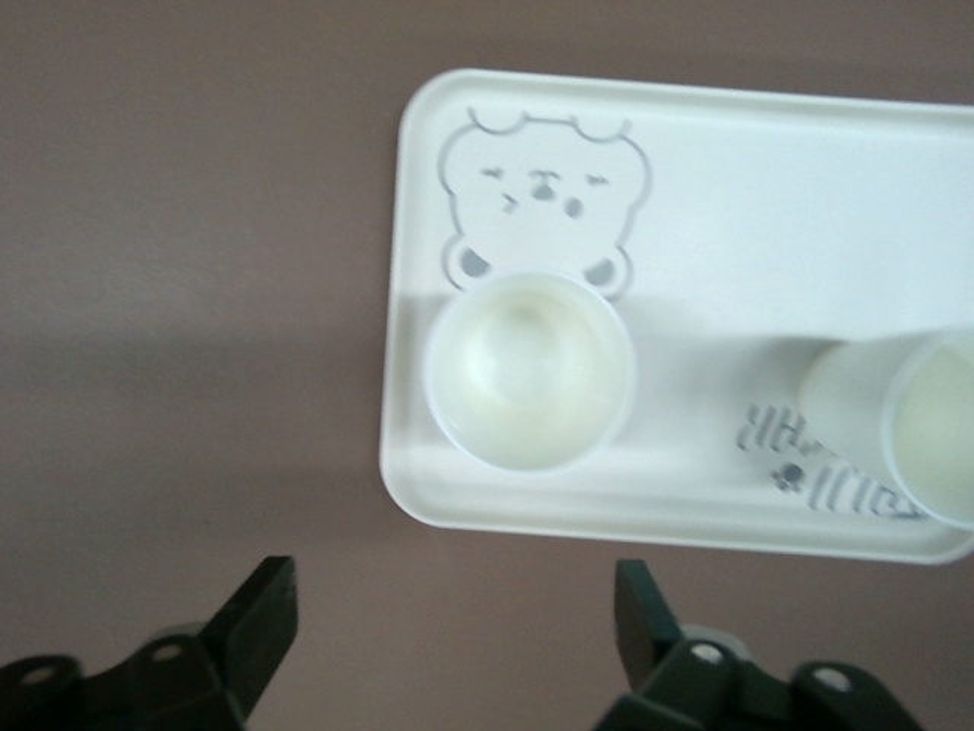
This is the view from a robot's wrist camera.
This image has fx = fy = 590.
Is the tool tip left of the tray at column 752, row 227?
(A) Yes (B) No
-> A
Is the cup at column 528, row 358 left or right of the gripper, and by how much?
(A) 1.1 inches to the left (B) 1.1 inches to the right
-> B
How far forward is the cup at column 528, row 358, measured from the fingertips along where the gripper points?
(A) 5.4 inches (B) 14.6 inches (C) 8.9 inches (D) 3.3 inches
-> A
Please estimate how far the tray lies ahead of the gripper tips along its pointing axis.
(A) 11.8 inches (B) 5.4 inches (C) 25.7 inches
-> B
